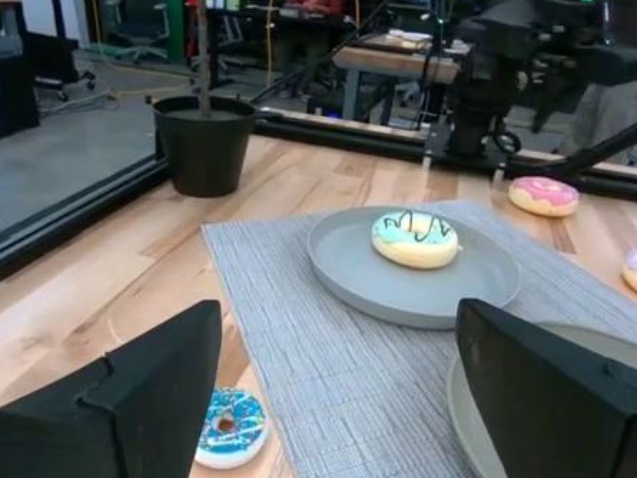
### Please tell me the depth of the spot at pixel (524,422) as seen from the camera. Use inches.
3.2 in

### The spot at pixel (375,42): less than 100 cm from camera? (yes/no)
No

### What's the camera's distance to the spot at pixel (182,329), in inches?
3.4 in

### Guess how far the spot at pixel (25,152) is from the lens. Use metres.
2.951 m

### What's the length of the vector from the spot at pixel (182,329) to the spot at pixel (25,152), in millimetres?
3488 mm

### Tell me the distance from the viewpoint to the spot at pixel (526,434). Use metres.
0.080 m

